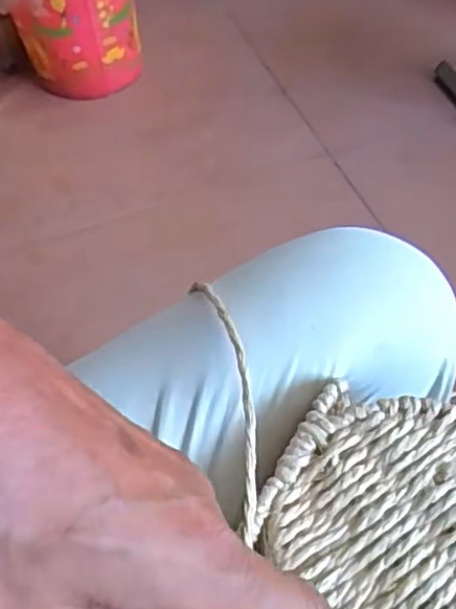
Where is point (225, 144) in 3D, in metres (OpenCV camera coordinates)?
(-0.002, -0.269, 1.206)

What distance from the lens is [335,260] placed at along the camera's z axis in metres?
0.349

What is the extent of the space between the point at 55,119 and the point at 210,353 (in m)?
1.057

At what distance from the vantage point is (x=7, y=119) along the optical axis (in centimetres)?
130.2

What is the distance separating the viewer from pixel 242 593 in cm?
18.9

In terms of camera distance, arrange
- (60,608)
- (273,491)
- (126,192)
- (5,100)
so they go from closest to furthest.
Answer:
(60,608) → (273,491) → (126,192) → (5,100)

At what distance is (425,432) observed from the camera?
0.969 ft

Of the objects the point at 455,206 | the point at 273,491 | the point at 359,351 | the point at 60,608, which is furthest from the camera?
the point at 455,206

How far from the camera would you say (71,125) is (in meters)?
1.278

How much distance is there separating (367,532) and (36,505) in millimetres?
153

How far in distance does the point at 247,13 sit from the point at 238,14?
0.069ft

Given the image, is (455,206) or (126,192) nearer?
(455,206)

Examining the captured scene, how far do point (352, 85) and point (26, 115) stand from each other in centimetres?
58.6

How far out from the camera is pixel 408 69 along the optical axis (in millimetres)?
1250

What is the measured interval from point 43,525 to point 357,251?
0.233 metres

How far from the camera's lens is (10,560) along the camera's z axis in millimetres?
164

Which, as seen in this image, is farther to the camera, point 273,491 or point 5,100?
point 5,100

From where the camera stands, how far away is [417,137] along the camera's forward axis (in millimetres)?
1132

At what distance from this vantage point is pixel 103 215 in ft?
3.713

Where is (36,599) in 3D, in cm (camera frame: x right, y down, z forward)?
(-4.4, 6.9, 16.6)

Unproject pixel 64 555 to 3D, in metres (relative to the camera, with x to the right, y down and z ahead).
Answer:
(-0.038, 0.059, 0.166)

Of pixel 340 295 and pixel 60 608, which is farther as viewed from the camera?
pixel 340 295

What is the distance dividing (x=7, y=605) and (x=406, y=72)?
4.096 ft
